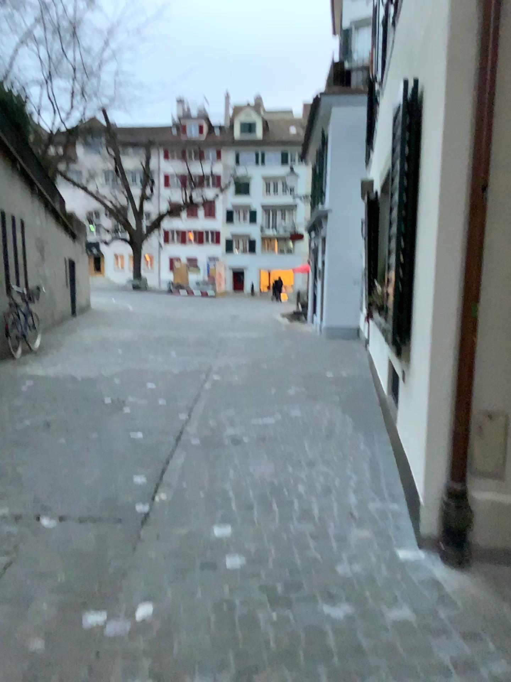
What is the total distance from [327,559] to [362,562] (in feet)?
0.50

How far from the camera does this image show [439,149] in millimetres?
2480

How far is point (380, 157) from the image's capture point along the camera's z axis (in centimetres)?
340

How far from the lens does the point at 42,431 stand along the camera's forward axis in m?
4.12

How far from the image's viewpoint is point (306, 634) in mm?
2010

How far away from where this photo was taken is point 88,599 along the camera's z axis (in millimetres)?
2273

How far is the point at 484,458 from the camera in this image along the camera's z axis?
2477 mm

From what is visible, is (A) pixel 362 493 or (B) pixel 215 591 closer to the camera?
(B) pixel 215 591

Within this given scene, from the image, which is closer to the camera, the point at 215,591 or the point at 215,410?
the point at 215,591

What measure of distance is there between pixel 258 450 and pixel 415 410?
5.08ft

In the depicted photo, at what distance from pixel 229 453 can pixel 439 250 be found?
215cm

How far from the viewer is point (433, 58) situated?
2.54 metres

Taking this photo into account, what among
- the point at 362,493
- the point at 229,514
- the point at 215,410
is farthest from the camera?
the point at 215,410

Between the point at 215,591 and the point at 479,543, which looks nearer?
the point at 215,591

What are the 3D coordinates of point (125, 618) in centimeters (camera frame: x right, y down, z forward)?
(-49, 108, 215)

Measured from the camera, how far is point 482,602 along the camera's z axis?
220 centimetres

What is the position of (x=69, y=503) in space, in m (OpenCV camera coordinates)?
(-1.05, 0.96, 3.19)

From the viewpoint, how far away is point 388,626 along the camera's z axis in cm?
206

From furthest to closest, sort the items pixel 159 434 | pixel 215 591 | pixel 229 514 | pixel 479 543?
pixel 159 434, pixel 229 514, pixel 479 543, pixel 215 591

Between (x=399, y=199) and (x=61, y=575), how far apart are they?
8.40 ft

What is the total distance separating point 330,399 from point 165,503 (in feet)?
6.52

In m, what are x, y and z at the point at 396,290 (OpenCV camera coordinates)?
(0.81, -0.25, 3.23)

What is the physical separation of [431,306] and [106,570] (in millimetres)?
1888
